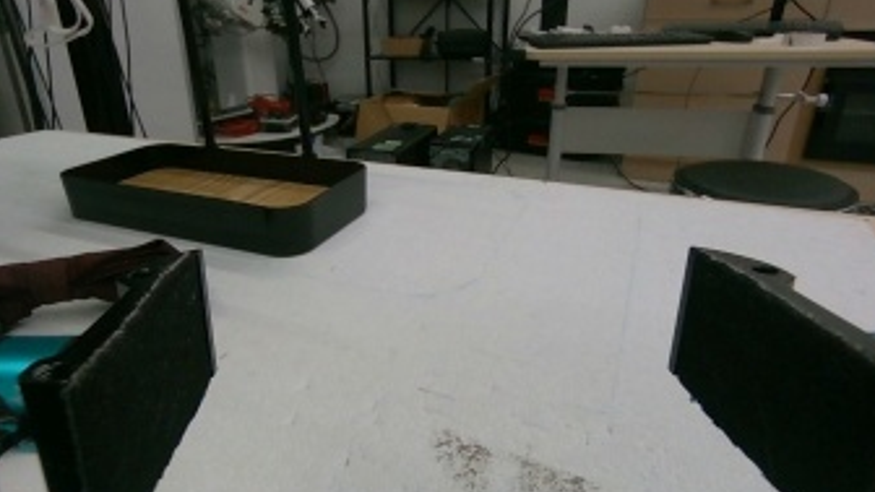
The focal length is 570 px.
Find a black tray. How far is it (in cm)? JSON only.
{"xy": [227, 219], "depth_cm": 32.7}
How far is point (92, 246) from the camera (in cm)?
34.7
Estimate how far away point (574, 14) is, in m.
2.780
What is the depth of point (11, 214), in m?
0.404
